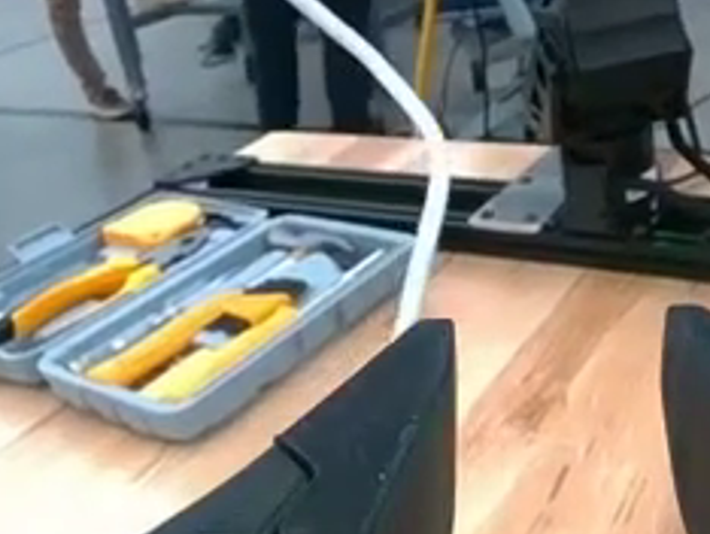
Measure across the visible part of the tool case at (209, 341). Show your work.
True size ≈ 20.8 cm
Edge pixels: (89, 411), (393, 234)
Apparent size = √((393 - 89)² + (411 - 234)²) = 352 px
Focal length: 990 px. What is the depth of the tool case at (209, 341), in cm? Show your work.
Distance from the camera = focal length × true size / apparent size = 990 × 20.8 / 352 = 58.5 cm
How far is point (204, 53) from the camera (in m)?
4.17
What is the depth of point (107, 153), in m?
3.32
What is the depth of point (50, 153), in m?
3.41
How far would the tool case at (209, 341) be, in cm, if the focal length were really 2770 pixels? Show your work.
Distance from the camera = focal length × true size / apparent size = 2770 × 20.8 / 352 = 163.7 cm
